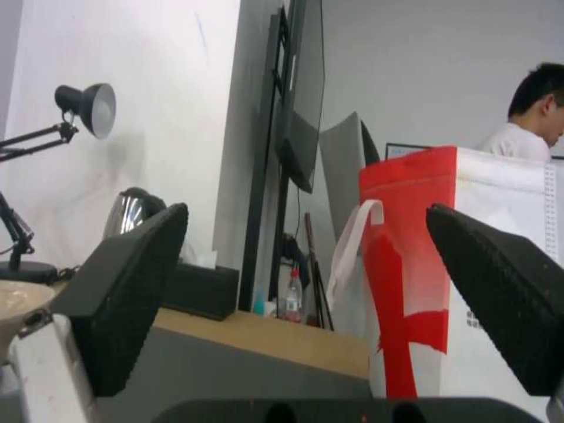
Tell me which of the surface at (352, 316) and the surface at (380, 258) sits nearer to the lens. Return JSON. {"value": "surface at (380, 258)"}
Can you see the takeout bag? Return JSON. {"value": true}
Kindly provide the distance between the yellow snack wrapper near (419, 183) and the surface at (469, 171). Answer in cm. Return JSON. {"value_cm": null}
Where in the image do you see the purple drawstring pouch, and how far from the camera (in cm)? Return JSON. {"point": null, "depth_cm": null}
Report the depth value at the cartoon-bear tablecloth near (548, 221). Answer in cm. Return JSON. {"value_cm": null}
